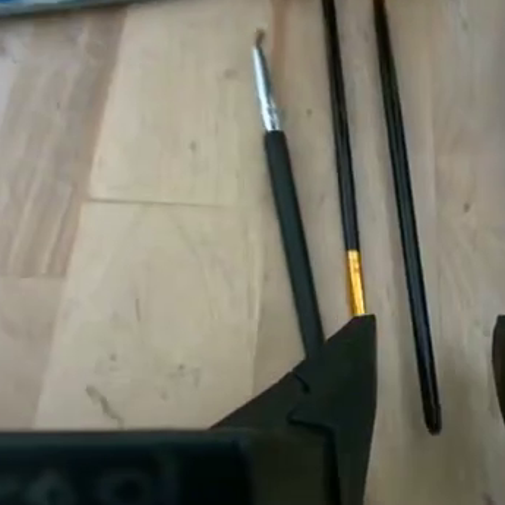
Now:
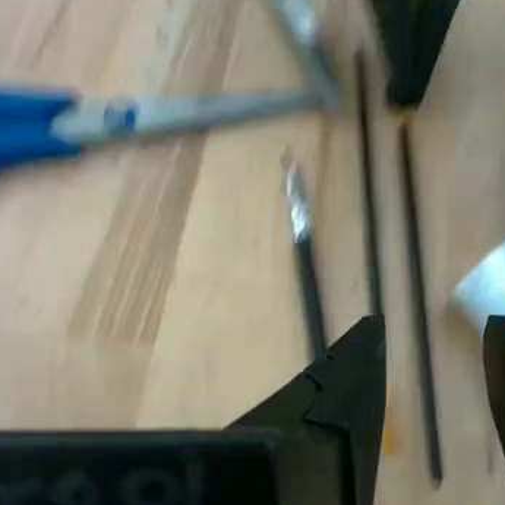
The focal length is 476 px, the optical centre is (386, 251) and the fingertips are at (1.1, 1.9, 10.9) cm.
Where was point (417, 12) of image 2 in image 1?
out of view
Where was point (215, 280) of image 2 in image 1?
[144, 192]
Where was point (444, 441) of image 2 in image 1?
[438, 377]
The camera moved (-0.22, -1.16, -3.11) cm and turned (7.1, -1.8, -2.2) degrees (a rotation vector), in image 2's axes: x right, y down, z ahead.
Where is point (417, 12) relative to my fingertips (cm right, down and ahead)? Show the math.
Match in image 1: out of view, so can't triangulate
Depth by eye: about 18.4 cm
Right of the camera = (x - centre x) * depth / focal length = (417 - 386) * 18.4 / 476 = 1.2 cm
Down from the camera = (y - centre y) * depth / focal length = (12 - 251) * 18.4 / 476 = -9.2 cm
From the fingertips = (right, down, depth) - fingertips = (1.2, -9.2, 18.4) - (1.1, 1.9, 10.9) = (0.1, -11.1, 7.5) cm
Between the fingers? no
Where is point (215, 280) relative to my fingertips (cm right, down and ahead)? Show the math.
Match in image 1: (144, 192)
Lens distortion: small
Without the rotation = (144, 192) rotated by (-7.1, 1.8, 2.2) degrees = (166, 243)
Shift in x = 166 - 215 = -49 px
Pixels from centre = 166 - 386 = -220 px
Depth = (focal length * move right - pixels from centre * move ahead) / shift = (476 * (-0.22) - (-220) * (-3.11)) / (-49) = (-104.72 - 684.2) / (-49) = -788.92 / (-49) = 16.1 cm
Right of the camera = (x - centre x) * depth / focal length = (215 - 386) * 16.1 / 476 = -5.8 cm
Down from the camera = (y - centre y) * depth / focal length = (280 - 251) * 16.1 / 476 = 1.0 cm
From the fingertips = (right, down, depth) - fingertips = (-5.8, 1.0, 16.1) - (1.1, 1.9, 10.9) = (-6.9, -0.9, 5.2) cm
Between the fingers? no
